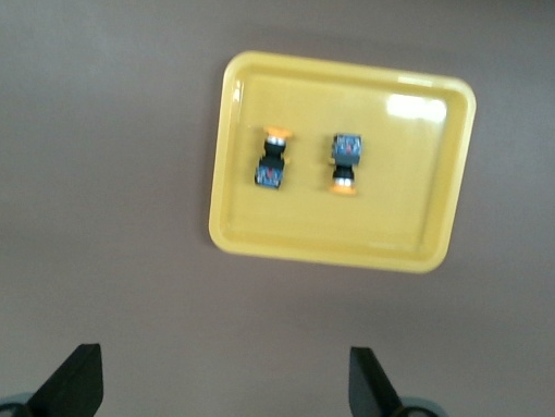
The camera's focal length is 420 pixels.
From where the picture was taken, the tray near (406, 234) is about 24.3 inches away.
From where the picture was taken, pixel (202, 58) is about 21.7 inches away.
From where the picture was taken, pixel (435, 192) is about 23.8 inches away.
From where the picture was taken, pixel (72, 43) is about 21.1 inches away.
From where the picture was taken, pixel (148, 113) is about 22.1 inches away.
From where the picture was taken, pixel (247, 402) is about 25.5 inches away.
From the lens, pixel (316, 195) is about 23.5 inches away.
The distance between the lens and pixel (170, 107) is 22.1 inches.
